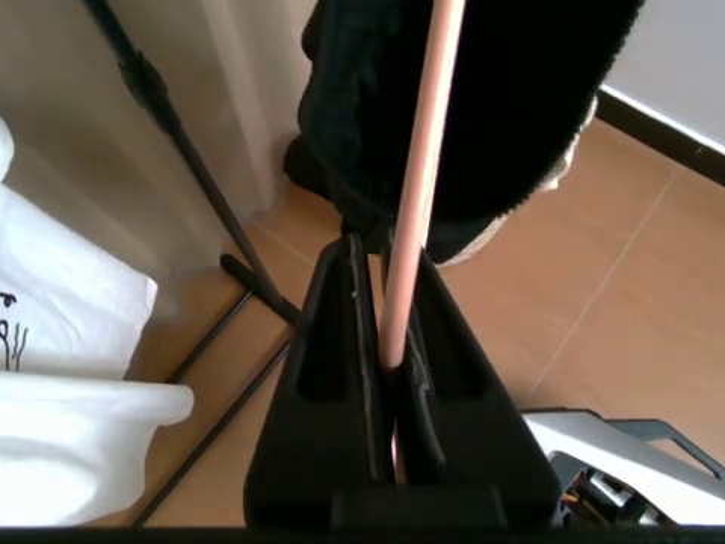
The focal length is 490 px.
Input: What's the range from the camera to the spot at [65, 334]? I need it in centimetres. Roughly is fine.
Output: 65 cm
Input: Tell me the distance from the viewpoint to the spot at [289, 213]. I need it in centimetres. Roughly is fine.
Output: 132 cm
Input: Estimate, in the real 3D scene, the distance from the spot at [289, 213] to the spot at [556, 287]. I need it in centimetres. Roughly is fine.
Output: 71 cm
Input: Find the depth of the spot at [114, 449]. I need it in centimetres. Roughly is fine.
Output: 65 cm
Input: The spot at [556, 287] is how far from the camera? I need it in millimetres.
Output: 1272 mm
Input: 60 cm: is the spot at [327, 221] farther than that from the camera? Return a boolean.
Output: true
